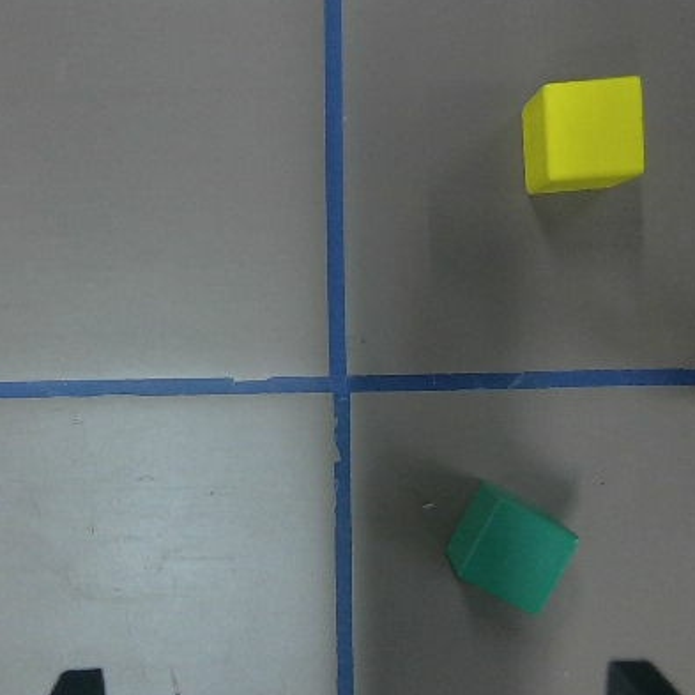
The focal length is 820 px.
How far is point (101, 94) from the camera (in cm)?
46.6
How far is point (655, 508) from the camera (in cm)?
48.1
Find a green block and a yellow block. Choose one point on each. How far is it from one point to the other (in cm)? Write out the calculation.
Green block: at (506, 549), depth ~ 43.4 cm
Yellow block: at (582, 124), depth ~ 41.5 cm
Difference in the image plane ~ 22.1 cm
Depth difference = 43.4 - 41.5 = 1.9 cm
Total distance = sqrt(difference in the image plane**2 + depth difference**2) = sqrt(22.1**2 + 1.9**2) = 22.2 cm
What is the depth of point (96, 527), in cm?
49.0
